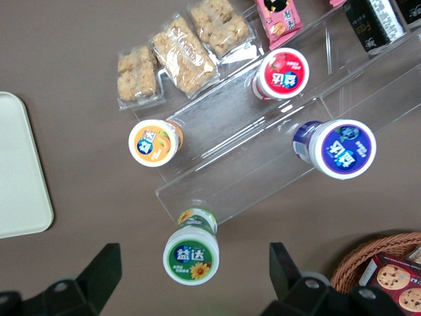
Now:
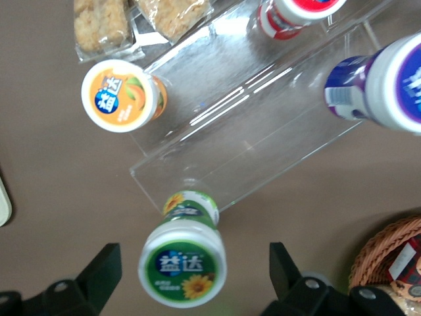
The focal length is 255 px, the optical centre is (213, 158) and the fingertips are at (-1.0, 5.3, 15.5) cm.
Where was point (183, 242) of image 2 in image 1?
[192, 241]
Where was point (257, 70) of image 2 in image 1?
[250, 121]
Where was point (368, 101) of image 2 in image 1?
[310, 157]
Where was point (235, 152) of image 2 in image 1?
[230, 182]
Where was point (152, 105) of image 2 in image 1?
[174, 148]
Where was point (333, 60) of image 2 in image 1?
[300, 121]
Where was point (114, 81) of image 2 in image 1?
[150, 133]
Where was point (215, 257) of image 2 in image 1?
[212, 251]
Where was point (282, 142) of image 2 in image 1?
[264, 176]
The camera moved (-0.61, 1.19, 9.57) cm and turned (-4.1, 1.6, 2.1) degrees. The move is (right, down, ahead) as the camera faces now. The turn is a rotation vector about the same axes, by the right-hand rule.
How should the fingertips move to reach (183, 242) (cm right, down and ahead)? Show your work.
Match in image 1: (192, 241)
Lens distortion: small
With the camera's turn undone = (192, 241) rotated by (4.1, -1.6, -2.1) degrees = (188, 222)
Parallax in y = 222 − 242 = -20 px
Pixels from centre = 222 − 158 = 64 px
Depth = (focal length × move down − pixels from centre × move ahead) ÷ parallax = (255 × 1.19 − 64 × 9.57) ÷ (-20) = (303.45 − 612.48) ÷ (-20) = -309.03 ÷ (-20) = 15.5 cm
Right of the camera = (x − centre x) × depth ÷ focal length = (183 − 213) × 15.5 ÷ 255 = -1.8 cm
Down from the camera = (y − centre y) × depth ÷ focal length = (242 − 158) × 15.5 ÷ 255 = 5.1 cm
From the fingertips = (right, down, depth) − fingertips = (-1.8, 5.1, 15.5) − (-1.0, 5.3, 15.5) = (-0.8, -0.2, 0.0) cm
Between the fingers? yes
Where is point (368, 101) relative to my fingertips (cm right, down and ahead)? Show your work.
Match in image 1: (310, 157)
Lens distortion: small
With the camera's turn undone = (310, 157) rotated by (4.1, -1.6, -2.1) degrees = (302, 135)
Parallax in x = 302 − 368 = -66 px
Pixels from centre = 302 − 213 = 89 px
Depth = (focal length × move right − pixels from centre × move ahead) ÷ parallax = (255 × (-0.61) − 89 × 9.57) ÷ (-66) = (-155.55 − 851.73) ÷ (-66) = -1007.28 ÷ (-66) = 15.3 cm
Right of the camera = (x − centre x) × depth ÷ focal length = (368 − 213) × 15.3 ÷ 255 = 9.3 cm
Down from the camera = (y − centre y) × depth ÷ focal length = (101 − 158) × 15.3 ÷ 255 = -3.4 cm
From the fingertips = (right, down, depth) − fingertips = (9.3, -3.4, 15.3) − (-1.0, 5.3, 15.5) = (10.3, -8.7, -0.2) cm
Between the fingers? no
